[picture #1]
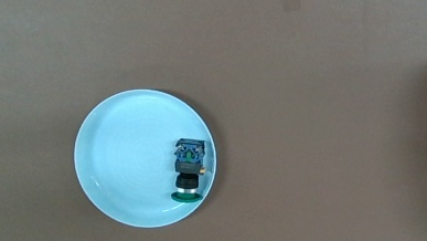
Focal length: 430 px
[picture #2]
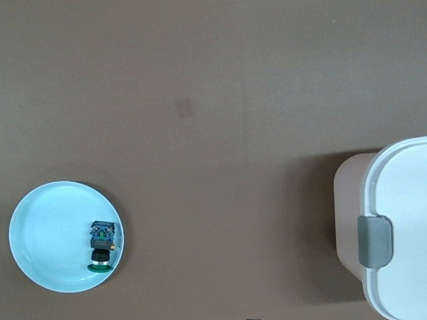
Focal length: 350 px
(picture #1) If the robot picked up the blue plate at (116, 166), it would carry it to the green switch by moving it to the right in the frame.
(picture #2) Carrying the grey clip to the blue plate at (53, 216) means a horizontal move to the left in the frame.
